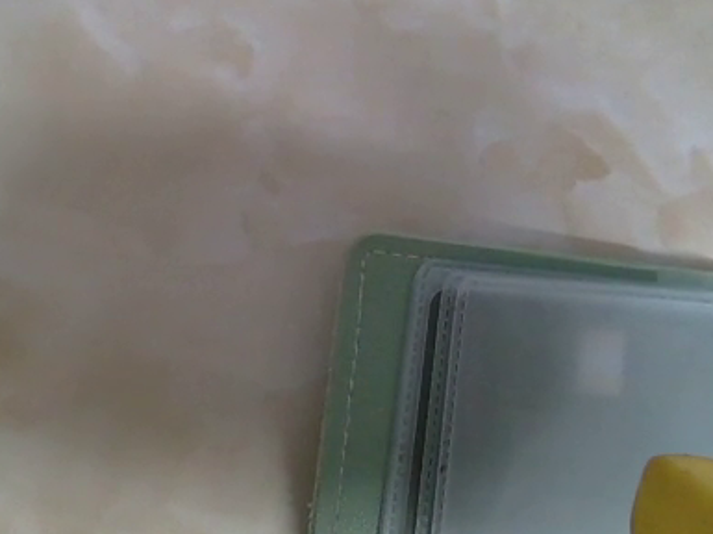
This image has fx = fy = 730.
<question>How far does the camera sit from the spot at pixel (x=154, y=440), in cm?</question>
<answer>12.8</answer>
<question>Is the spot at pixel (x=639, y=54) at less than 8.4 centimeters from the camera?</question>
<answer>Nope.</answer>
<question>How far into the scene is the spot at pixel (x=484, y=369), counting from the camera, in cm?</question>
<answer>13.8</answer>
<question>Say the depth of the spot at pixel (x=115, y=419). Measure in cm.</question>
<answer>12.7</answer>
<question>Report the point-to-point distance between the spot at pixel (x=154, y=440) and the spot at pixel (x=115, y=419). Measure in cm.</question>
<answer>0.8</answer>
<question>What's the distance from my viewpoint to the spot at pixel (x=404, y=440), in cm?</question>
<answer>13.5</answer>
